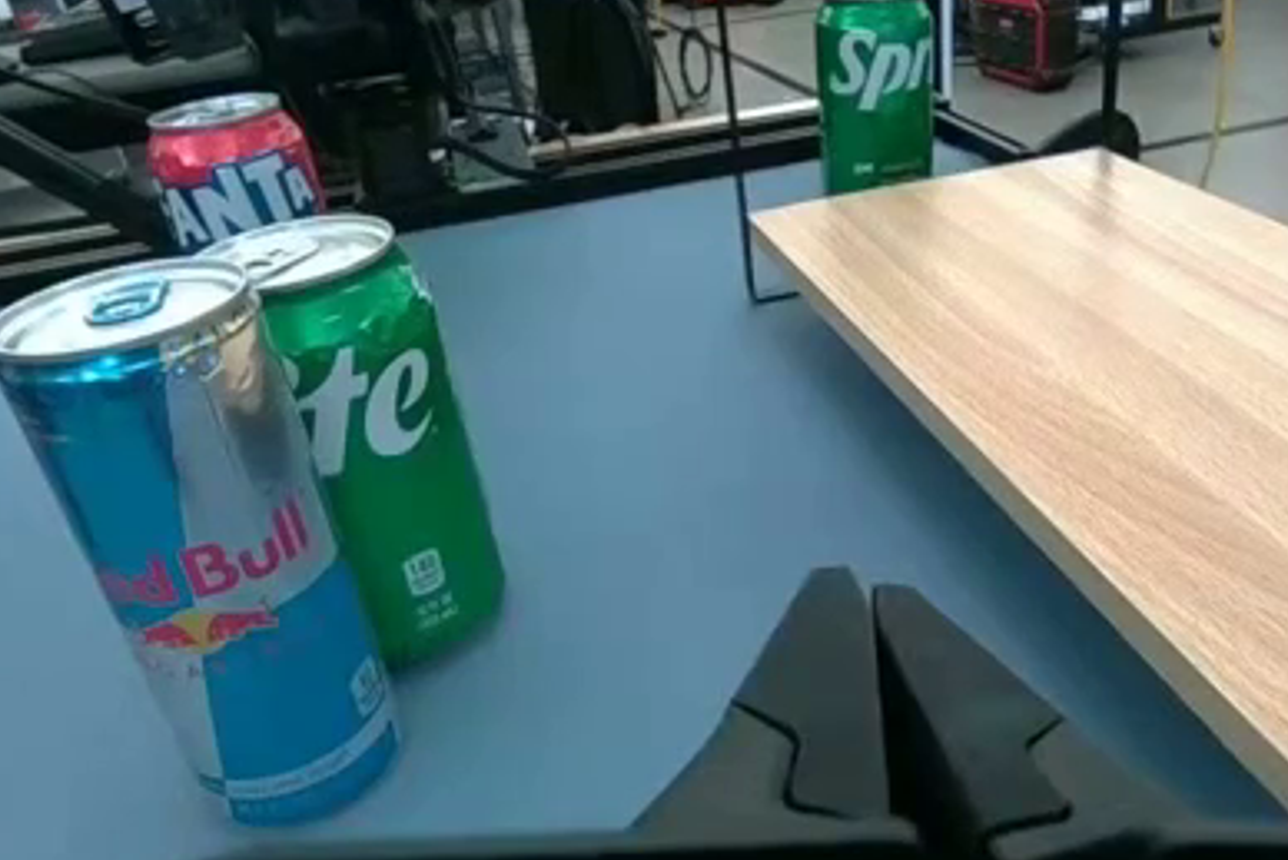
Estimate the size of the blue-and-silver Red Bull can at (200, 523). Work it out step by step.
Actual span ≈ 14.0 cm
Edge pixels: (100, 272), (317, 814)
Span in pixels = √((317 − 100)² + (814 − 272)²) = 584 px
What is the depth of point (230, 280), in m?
0.239
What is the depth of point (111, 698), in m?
0.312
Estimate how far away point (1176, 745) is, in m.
0.264
